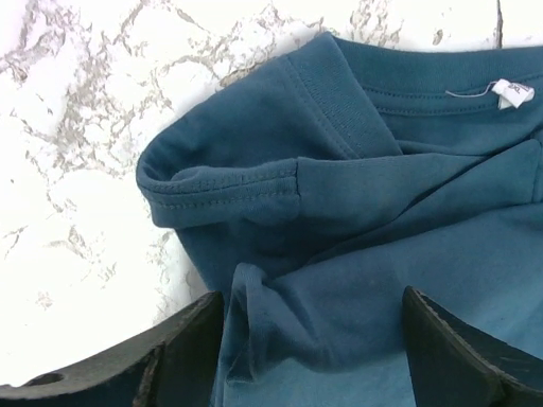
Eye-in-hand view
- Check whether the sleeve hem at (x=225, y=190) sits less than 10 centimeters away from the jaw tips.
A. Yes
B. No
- A
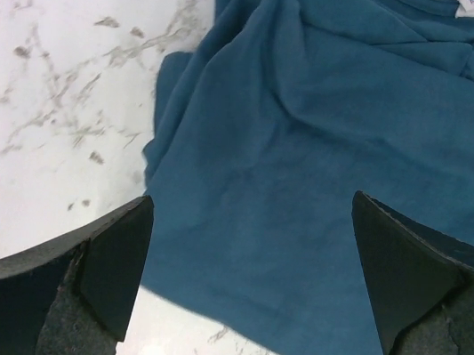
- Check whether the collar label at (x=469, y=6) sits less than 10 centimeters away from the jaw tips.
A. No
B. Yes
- A
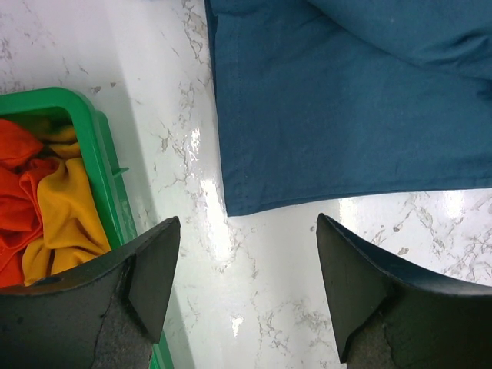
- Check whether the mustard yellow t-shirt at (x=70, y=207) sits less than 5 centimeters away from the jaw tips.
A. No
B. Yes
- A
